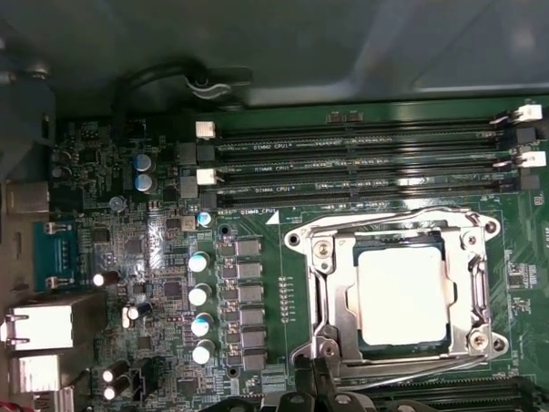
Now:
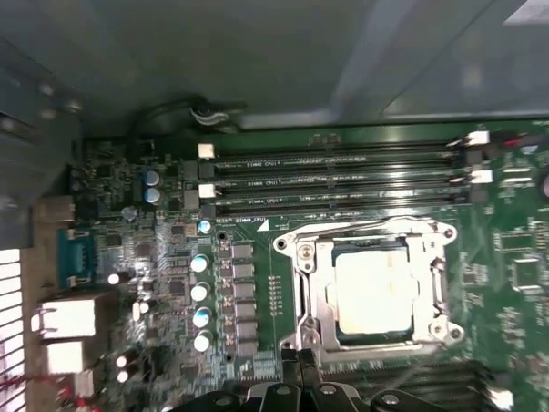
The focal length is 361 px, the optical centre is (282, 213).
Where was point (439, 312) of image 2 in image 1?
[479, 319]
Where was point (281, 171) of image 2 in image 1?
[294, 155]
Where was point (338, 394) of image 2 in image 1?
on the gripper
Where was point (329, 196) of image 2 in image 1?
[349, 183]
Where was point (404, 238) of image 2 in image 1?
[439, 232]
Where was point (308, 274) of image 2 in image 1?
[325, 275]
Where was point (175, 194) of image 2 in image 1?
[170, 182]
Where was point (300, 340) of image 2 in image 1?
[316, 352]
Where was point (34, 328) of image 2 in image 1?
[2, 338]
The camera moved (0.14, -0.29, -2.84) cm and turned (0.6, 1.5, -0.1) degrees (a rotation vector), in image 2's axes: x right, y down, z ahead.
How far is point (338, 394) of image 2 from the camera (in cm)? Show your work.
In image 1: it moves with the camera, so can't triangulate
Depth ≈ 10.7 cm
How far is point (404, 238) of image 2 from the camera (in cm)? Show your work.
In image 1: (439, 232)
Lens distortion: small
Without the rotation = (439, 232) rotated by (-0.6, -1.5, 0.1) degrees = (428, 236)
Shift in x = 428 - 404 = 24 px
Pixels from centre = 428 - 282 = 146 px
Depth = (focal length * move right - pixels from centre * move ahead) / shift = (361 * 0.14 - 146 * (-2.84)) / 24 = (50.54 - (-414.64)) / 24 = 465.18 / 24 = 19.4 cm
